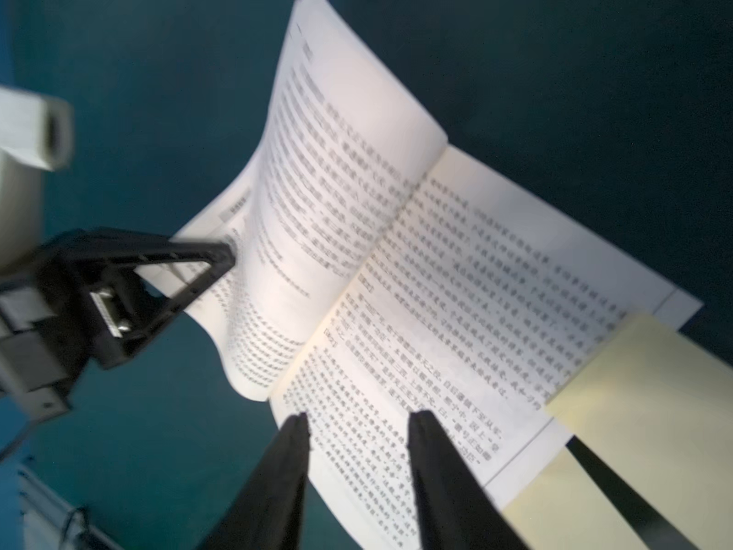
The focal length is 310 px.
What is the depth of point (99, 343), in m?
0.169
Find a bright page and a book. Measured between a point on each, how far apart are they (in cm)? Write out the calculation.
Bright page: at (488, 294), depth ~ 15.2 cm
Book: at (414, 289), depth ~ 16.7 cm
Difference across the image ~ 3.3 cm
Depth difference = 16.7 - 15.2 = 1.5 cm
Distance = sqrt(difference across the image**2 + depth difference**2) = sqrt(3.3**2 + 1.5**2) = 3.6 cm
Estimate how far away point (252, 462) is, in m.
0.234
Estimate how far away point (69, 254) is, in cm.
15.3
